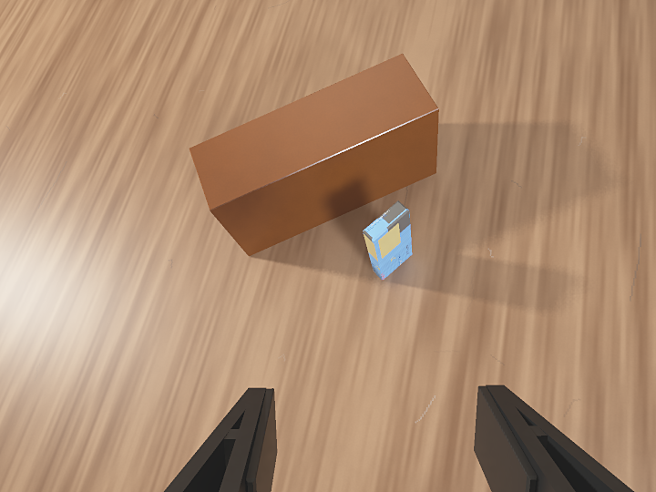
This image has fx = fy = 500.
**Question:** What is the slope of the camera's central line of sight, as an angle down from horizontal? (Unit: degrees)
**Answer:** 65

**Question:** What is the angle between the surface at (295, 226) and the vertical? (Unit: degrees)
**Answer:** 0

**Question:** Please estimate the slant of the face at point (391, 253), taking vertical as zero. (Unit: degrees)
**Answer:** 0

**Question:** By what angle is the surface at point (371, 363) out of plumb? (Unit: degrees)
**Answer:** 90

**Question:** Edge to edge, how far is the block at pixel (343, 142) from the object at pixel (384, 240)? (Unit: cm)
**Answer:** 3.3

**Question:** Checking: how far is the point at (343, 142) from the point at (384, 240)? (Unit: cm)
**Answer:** 5.1

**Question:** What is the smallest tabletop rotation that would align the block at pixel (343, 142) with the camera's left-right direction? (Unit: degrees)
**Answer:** 22

